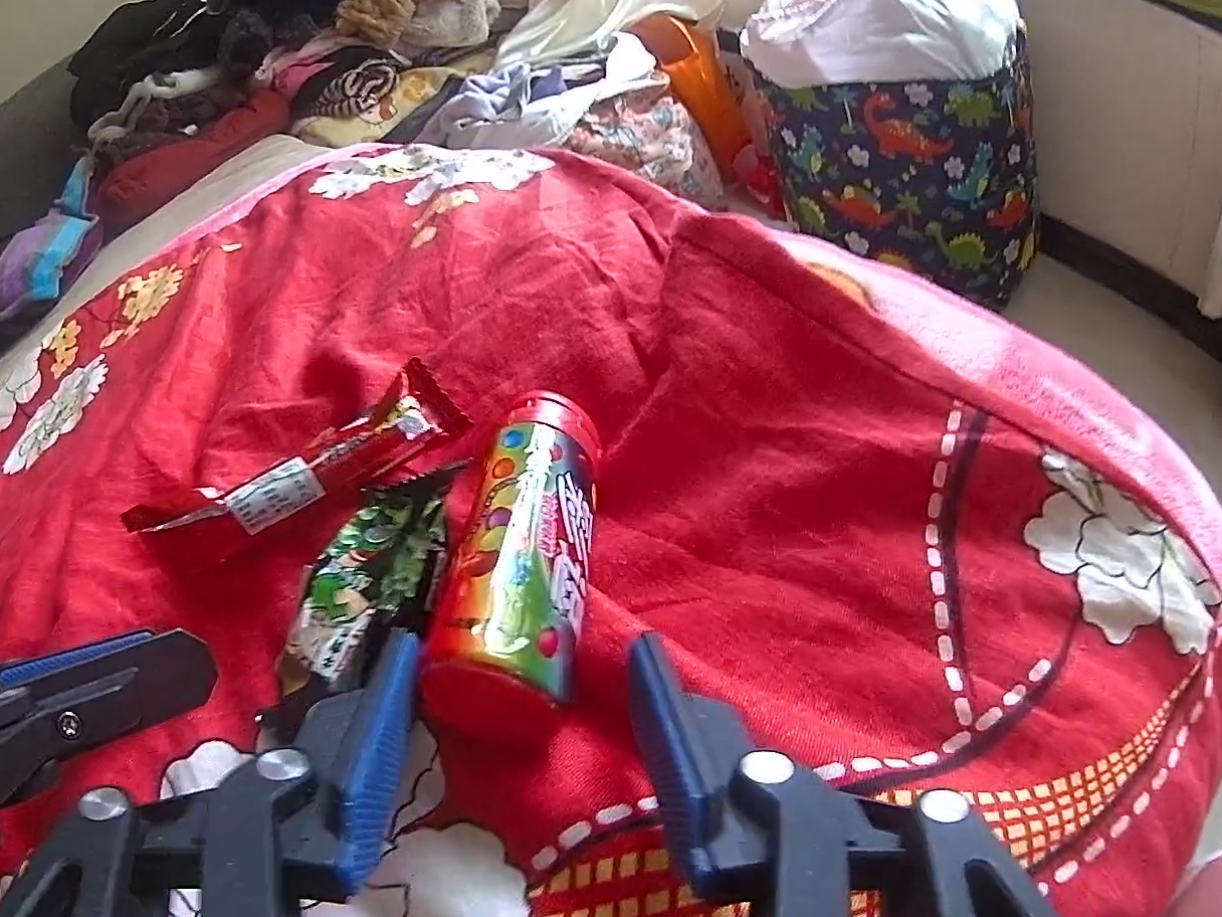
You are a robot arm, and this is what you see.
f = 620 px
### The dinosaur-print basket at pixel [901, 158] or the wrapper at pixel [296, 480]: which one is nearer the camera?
wrapper

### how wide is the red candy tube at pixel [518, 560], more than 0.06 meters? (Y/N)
N

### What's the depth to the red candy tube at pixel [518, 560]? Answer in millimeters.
127

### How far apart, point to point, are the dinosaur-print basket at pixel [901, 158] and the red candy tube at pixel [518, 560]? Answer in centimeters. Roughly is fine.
96

